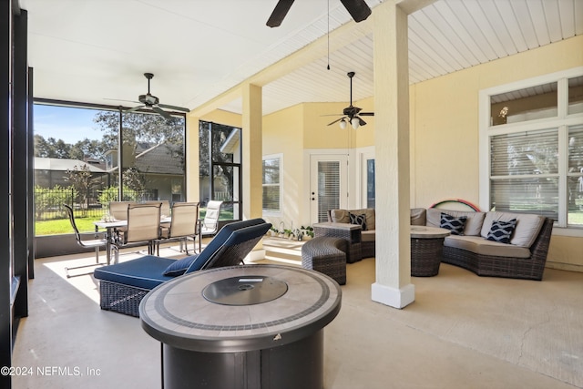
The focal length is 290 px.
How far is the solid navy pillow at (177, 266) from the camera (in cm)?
269.1
